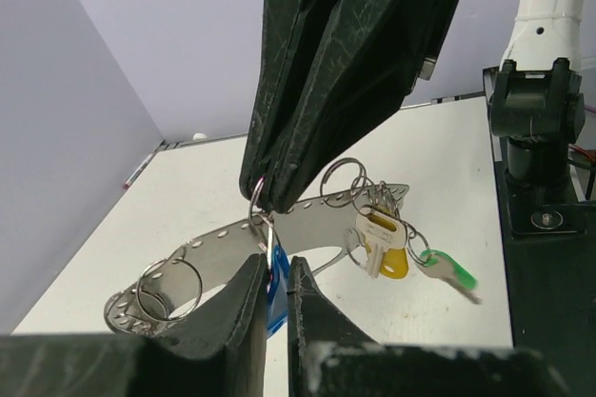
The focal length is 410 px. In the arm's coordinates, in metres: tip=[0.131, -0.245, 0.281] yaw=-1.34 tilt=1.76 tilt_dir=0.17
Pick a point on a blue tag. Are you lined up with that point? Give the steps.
Blue tag: at (280, 265)
Spot straight below the gripper: below the picture
Error right in the picture ~ 0.003 m
Error up in the picture ~ -0.006 m, after correcting for the viewing angle (in raw pixels, the point is above the landing spot)
Picture right, in the arm's axes = (cos(yaw), sin(yaw)) = (cos(-1.34), sin(-1.34)) = (0.229, -0.973)
Picture up, in the arm's axes = (-sin(yaw), cos(yaw)) = (0.973, 0.229)
Move = error right * picture right + error up * picture up = 0.003 * (0.229, -0.973) + (-0.006) * (0.973, 0.229) = (-0.005, -0.004) m
Target = tip + move = (0.131, -0.245) + (-0.005, -0.004) = (0.126, -0.249) m
Length of the move = sqrt((-0.005)**2 + (-0.004)**2) = 0.006 m
Lined up (within 0.02 m)? 0.006 < 0.02, so yes
